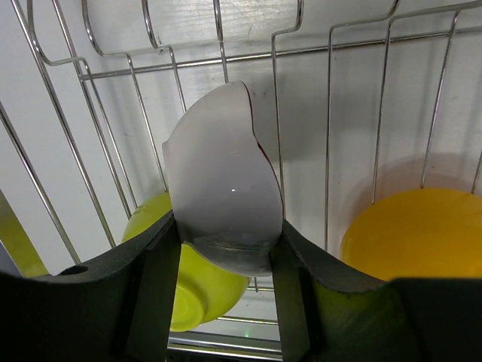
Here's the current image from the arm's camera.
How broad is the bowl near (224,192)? I'd say 4.5 cm.
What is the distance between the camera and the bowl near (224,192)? 11.9 cm, roughly.
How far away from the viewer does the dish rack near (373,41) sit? Roughly 17.7 cm from the viewpoint.
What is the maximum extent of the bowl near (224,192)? It's 8.3 cm long.
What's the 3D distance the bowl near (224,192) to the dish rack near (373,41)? About 13.8 cm.
